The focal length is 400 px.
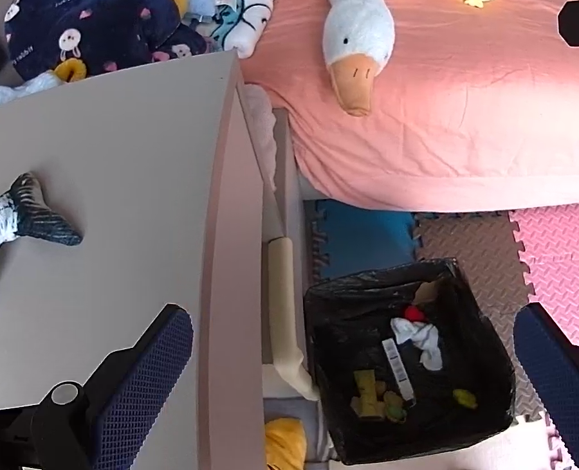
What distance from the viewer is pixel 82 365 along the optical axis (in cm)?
20.1

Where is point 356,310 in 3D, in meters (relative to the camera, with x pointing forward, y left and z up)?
(0.811, -0.137, -0.159)

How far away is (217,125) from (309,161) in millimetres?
564

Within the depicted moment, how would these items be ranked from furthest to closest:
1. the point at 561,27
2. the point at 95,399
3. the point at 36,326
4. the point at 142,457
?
the point at 36,326, the point at 142,457, the point at 561,27, the point at 95,399

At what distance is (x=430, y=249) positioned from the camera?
3.262ft

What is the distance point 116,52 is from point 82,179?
11.47 inches

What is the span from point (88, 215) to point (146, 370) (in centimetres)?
19.8

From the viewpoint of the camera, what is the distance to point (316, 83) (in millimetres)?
698

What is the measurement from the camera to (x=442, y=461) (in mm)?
755

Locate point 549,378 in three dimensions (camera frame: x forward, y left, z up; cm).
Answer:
(7.6, -6.1, -3.6)

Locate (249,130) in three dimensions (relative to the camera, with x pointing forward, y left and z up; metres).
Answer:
(0.387, 0.041, 0.103)

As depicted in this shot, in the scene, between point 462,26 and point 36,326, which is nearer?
point 36,326

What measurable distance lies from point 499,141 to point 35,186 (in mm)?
836

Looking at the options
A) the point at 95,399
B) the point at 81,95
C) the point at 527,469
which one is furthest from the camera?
the point at 527,469

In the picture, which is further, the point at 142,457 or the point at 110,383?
the point at 142,457

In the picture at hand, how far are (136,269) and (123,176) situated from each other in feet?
0.25

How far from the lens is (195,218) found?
0.24 m

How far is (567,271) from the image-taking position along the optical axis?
2.919ft

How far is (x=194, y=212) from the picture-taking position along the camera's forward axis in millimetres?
241

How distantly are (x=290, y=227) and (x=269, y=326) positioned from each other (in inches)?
7.69

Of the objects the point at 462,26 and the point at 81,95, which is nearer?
the point at 81,95

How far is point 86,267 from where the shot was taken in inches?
9.15

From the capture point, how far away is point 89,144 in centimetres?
28.8
